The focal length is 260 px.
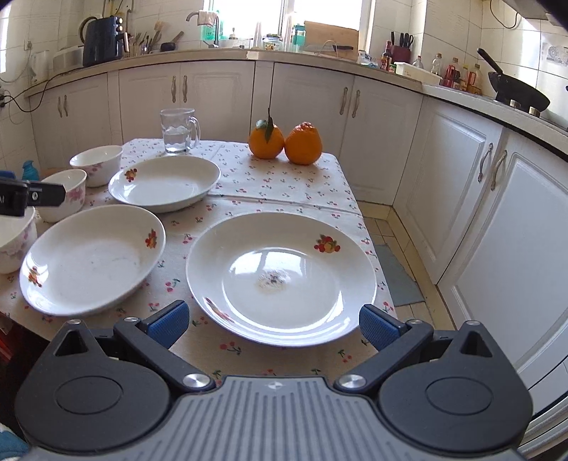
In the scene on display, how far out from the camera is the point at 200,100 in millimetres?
1130

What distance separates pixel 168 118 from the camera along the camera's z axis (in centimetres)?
48.8

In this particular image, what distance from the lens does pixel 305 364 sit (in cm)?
19.7

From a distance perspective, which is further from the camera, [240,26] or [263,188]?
[240,26]

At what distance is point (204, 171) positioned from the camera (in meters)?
0.421

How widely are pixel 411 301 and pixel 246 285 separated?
965mm

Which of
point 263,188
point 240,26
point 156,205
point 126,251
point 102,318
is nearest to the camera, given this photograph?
point 102,318

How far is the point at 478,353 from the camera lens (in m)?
0.064

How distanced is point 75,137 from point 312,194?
1631 mm

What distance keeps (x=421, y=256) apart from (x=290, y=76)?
101.6 cm

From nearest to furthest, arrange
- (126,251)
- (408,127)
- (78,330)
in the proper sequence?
1. (78,330)
2. (126,251)
3. (408,127)

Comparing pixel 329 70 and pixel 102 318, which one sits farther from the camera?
pixel 329 70

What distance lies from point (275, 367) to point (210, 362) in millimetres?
51

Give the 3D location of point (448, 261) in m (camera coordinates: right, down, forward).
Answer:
(0.661, 0.068, 0.854)

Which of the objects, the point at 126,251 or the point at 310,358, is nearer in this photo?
the point at 310,358

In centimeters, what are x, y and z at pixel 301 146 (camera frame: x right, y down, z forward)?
(5.5, -20.1, 51.9)

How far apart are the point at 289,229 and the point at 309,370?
6.63 inches

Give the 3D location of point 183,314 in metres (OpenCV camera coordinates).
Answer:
(-0.044, 0.033, 0.118)

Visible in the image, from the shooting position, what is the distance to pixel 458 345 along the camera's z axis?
6.4cm

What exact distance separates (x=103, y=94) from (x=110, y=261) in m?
1.404

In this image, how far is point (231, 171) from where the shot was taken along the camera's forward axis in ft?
1.594

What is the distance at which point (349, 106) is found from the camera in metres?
1.114

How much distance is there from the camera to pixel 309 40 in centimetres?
121.4
